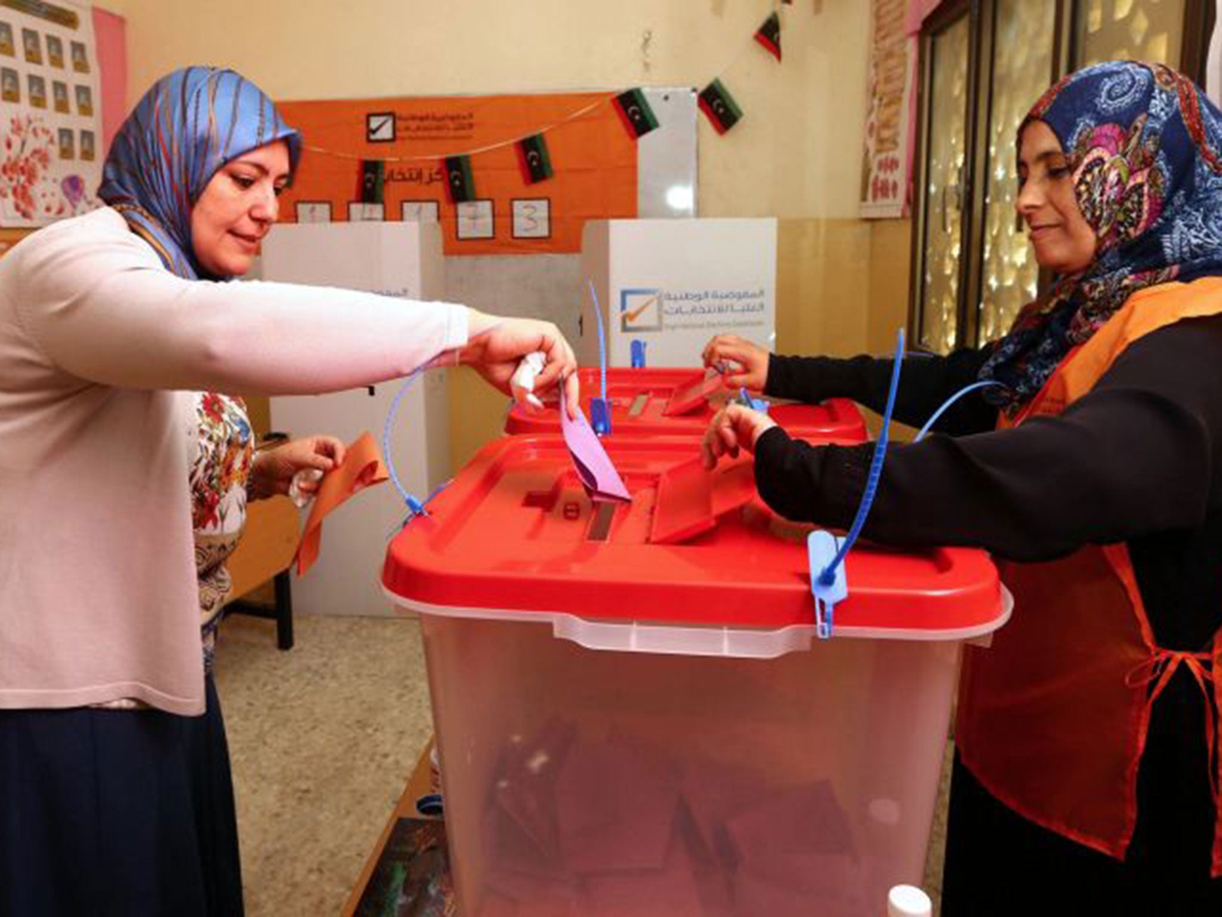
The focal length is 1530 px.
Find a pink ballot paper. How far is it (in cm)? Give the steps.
Location: (591, 457)
Opposite edges: (560, 387), (614, 500)
Size in pixels = sqrt((614 - 560)^2 + (500 - 387)^2) = 125 px
Physical size: about 12.3 cm
Depth = focal length * physical size / size in pixels = 1530 * 12.3 / 125 = 150.6 cm
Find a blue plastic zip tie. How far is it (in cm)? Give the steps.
Location: (838, 548)
Opposite edges: (817, 633), (902, 330)
Size in pixels = sqrt((902 - 817)^2 + (633 - 330)^2) = 315 px
Physical size: about 25.9 cm
Depth = focal length * physical size / size in pixels = 1530 * 25.9 / 315 = 125.8 cm
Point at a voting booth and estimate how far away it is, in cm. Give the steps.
Location: (364, 406)
Opposite edges: (364, 222), (364, 612)
Size in pixels = 612 - 222 = 390 px
Physical size: about 113.3 cm
Depth = focal length * physical size / size in pixels = 1530 * 113.3 / 390 = 444.5 cm
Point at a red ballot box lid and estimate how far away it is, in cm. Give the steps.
Location: (671, 577)
Opposite edges: (412, 523), (1003, 592)
Size in pixels = sqrt((1003 - 412)^2 + (592 - 523)^2) = 595 px
Physical size: about 52.0 cm
Depth = focal length * physical size / size in pixels = 1530 * 52.0 / 595 = 133.7 cm
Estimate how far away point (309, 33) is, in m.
4.749
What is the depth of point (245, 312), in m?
1.391
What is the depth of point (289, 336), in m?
1.396
